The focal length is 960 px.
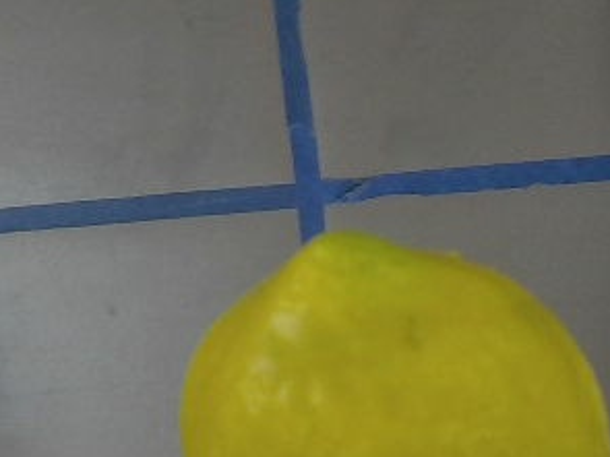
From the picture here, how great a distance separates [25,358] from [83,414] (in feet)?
0.11

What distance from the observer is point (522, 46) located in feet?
1.14

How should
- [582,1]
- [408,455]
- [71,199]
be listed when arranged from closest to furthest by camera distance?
1. [408,455]
2. [582,1]
3. [71,199]

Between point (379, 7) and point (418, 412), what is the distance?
0.24m

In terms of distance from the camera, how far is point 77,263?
0.38 m

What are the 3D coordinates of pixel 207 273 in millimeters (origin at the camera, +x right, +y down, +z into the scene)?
(-38, 18, 375)

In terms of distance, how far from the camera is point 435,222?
0.37 m

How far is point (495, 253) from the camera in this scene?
372 millimetres

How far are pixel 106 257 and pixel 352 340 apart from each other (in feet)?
0.82

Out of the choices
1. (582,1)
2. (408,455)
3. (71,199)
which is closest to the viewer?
(408,455)

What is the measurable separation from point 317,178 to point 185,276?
0.212 ft

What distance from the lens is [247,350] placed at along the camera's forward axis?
14.0 centimetres

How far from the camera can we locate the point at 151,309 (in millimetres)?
380

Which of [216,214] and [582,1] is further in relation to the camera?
[216,214]

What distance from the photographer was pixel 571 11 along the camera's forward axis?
345 mm

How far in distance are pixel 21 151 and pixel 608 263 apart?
0.23 m

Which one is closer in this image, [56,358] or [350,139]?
[350,139]

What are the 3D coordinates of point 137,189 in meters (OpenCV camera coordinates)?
(-0.064, -0.015, 0.366)

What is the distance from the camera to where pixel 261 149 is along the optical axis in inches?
14.21

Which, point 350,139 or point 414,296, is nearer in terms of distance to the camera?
point 414,296

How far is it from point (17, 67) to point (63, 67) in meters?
0.02

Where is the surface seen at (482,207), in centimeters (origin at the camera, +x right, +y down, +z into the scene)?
(6.8, -0.8, 36.6)

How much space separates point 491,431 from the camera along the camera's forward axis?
13.3 centimetres
